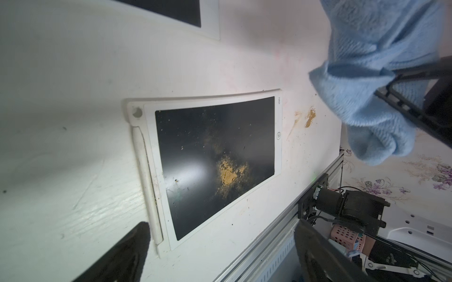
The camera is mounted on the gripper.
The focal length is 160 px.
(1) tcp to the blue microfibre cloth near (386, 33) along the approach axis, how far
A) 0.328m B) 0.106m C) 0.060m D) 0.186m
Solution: C) 0.060m
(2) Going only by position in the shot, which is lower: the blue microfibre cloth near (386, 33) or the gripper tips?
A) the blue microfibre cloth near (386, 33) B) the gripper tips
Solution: B) the gripper tips
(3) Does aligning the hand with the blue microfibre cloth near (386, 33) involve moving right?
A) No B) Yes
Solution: B) Yes
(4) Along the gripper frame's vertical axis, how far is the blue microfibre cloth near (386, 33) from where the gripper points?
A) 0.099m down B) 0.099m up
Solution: B) 0.099m up
